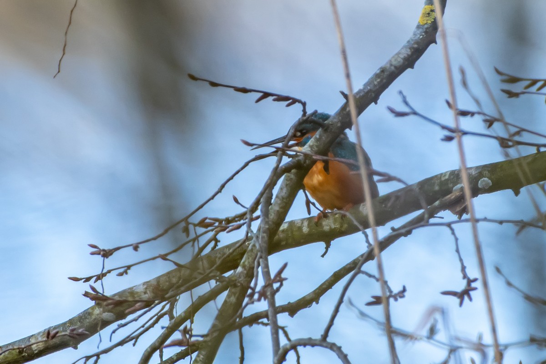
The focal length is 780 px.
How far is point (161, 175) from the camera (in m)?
0.34
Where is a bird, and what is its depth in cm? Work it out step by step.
Position in the image: (331, 172)
Edges: (300, 122), (356, 204)
Span in pixels = √((356 - 300)² + (204 - 122)²) = 99 px
Actual span ≈ 8.2 cm
Depth = focal length · actual span / span in pixels = 780 · 8.2 / 99 = 64.6 cm
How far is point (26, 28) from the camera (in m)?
0.40
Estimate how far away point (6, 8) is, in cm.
42.1
